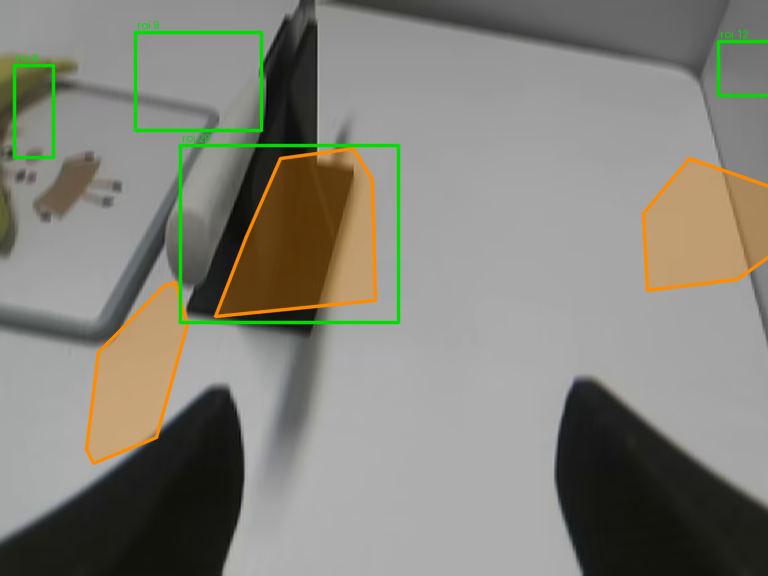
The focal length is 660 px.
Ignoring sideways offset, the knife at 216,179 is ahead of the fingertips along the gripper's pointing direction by eighteen centimetres.
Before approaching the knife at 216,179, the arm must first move eight centimetres left and zero centimetres up.
